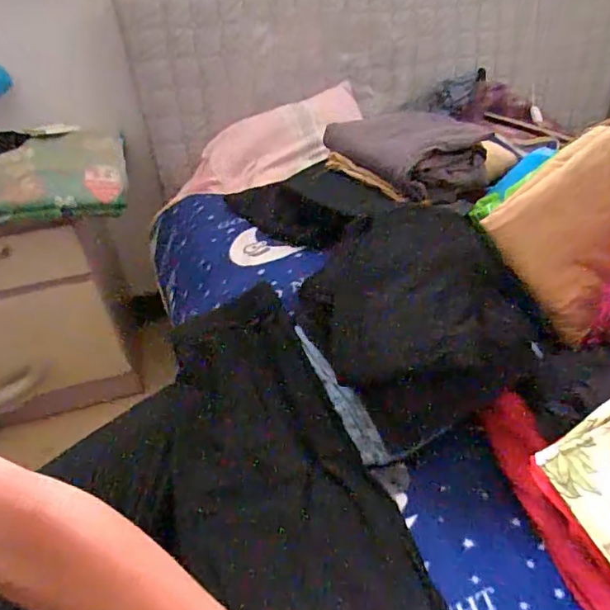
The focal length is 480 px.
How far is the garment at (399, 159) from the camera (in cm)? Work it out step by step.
Endpoints: (323, 142), (485, 156)
Real size ≈ 31.1 cm
Size in pixels = √((485 − 323)² + (156 − 142)²) = 163 px
Depth = focal length × real size / size in pixels = 480 × 31.1 / 163 = 91.6 cm
